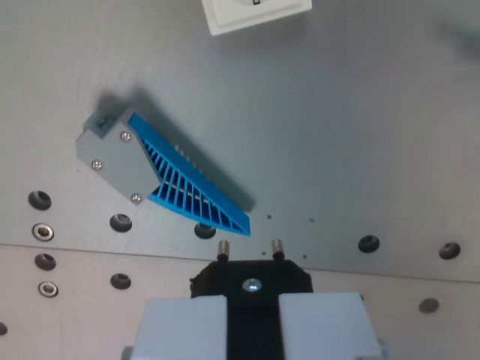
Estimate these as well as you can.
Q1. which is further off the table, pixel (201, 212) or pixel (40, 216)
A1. pixel (201, 212)

